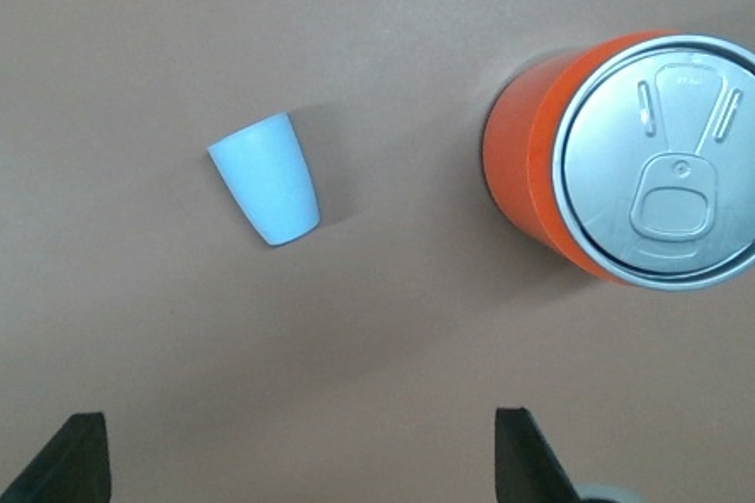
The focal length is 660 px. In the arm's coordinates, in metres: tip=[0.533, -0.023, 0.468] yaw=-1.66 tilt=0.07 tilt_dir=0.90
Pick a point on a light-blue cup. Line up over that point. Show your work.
Light-blue cup: at (261, 162)
Spot straight below the gripper: (358, 204)
Gap right in the image ≈ -0.081 m
Gap up in the image ≈ 0.045 m
Image right, in the arm's axes = (cos(yaw), sin(yaw)) = (cos(-1.66), sin(-1.66)) = (-0.089, -0.996)
Image up, in the arm's axes = (-sin(yaw), cos(yaw)) = (0.996, -0.089)
Move = gap right × image right + gap up × image up = -0.081 × (-0.089, -0.996) + 0.045 × (0.996, -0.089) = (0.052, 0.077) m
New position = tip + move = (0.533, -0.023) + (0.052, 0.077) = (0.585, 0.054) m
Length of the move = √(0.052² + 0.077²) = 0.093 m
Lined up already (within 0.02 m)? 0.093 ≥ 0.02, so no
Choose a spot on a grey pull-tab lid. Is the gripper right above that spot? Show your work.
Grey pull-tab lid: at (679, 160)
Spot straight below the gripper: (358, 204)
Gap right in the image ≈ 0.211 m
Gap up in the image ≈ 0.049 m
Image right, in the arm's axes = (cos(yaw), sin(yaw)) = (cos(-1.66), sin(-1.66)) = (-0.089, -0.996)
Image up, in the arm's axes = (-sin(yaw), cos(yaw)) = (0.996, -0.089)
Move = gap right × image right + gap up × image up = 0.211 × (-0.089, -0.996) + 0.049 × (0.996, -0.089) = (0.030, -0.215) m
New position = tip + move = (0.533, -0.023) + (0.030, -0.215) = (0.563, -0.238) m
Length of the move = √(0.030² + (-0.215)²) = 0.217 m
Lined up (within 0.02 m)? 0.217 ≥ 0.02, so no
